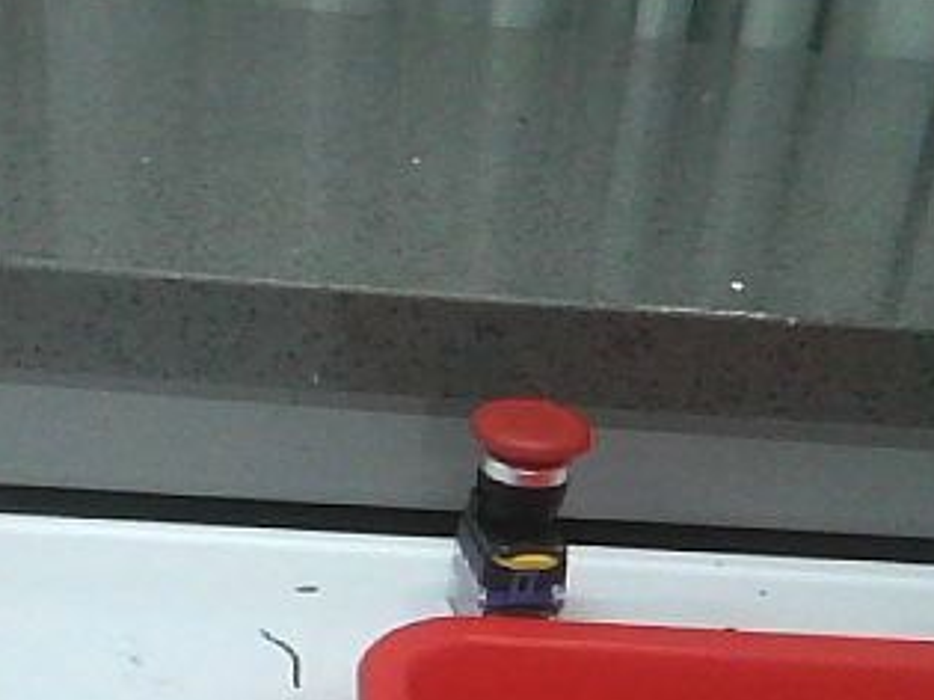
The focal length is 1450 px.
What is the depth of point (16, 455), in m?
0.54
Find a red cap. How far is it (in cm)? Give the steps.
Position in the image: (523, 431)
Opposite edges: (475, 433), (591, 433)
Size in pixels = 591 - 475 = 116 px
Actual size ≈ 3.7 cm
Distance from the camera = focal length * actual size / size in pixels = 1450 * 3.7 / 116 = 46.2 cm
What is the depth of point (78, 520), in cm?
53.7
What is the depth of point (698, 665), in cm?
42.9
